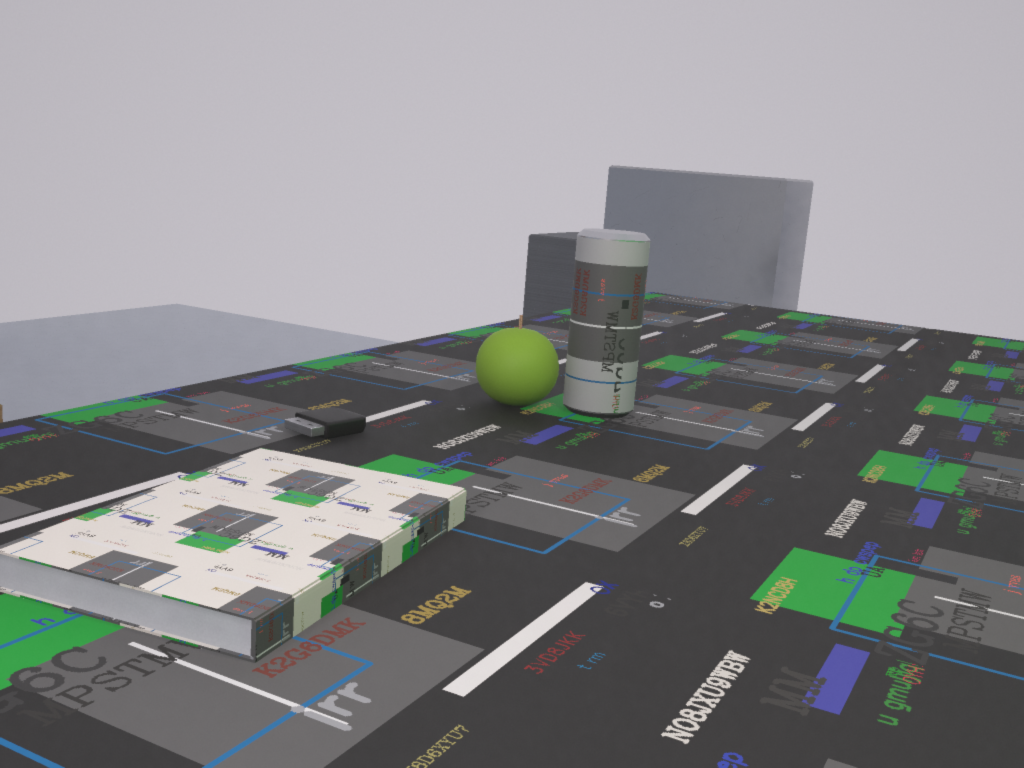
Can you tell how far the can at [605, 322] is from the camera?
760 mm
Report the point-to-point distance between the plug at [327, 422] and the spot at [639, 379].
351 mm
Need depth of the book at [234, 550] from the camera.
432 mm
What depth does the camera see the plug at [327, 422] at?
665 mm
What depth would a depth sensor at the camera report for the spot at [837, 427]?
806 mm
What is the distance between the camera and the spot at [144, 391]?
4310 mm
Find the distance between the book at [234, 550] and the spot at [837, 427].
519 mm
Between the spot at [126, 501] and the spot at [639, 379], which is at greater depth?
The spot at [639, 379]
